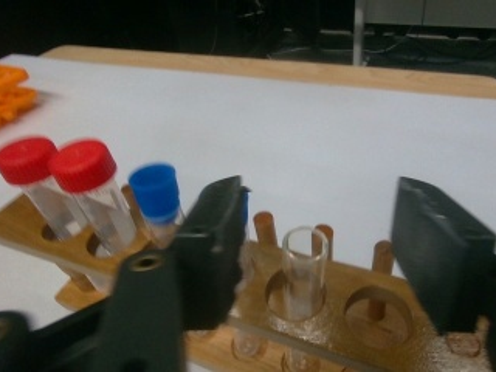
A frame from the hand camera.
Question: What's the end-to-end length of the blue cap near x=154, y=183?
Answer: 2.2 cm.

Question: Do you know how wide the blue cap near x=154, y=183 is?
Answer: 1.4 cm.

